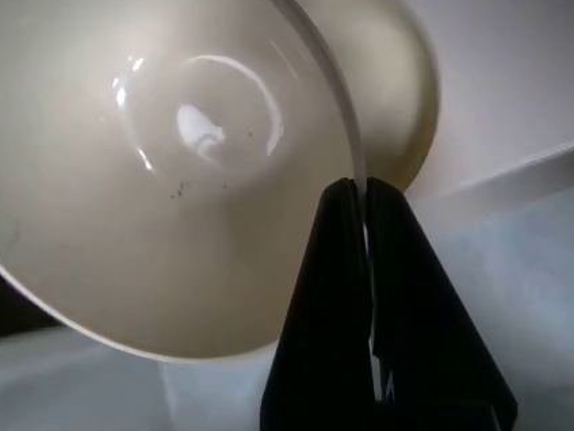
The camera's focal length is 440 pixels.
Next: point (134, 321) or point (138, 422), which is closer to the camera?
point (134, 321)
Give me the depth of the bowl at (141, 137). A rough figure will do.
21 centimetres
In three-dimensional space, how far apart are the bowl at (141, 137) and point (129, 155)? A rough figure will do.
1 centimetre
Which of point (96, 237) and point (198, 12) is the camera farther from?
point (96, 237)
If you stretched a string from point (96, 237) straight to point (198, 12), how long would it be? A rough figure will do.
10 centimetres
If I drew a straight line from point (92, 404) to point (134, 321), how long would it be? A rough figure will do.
69 centimetres
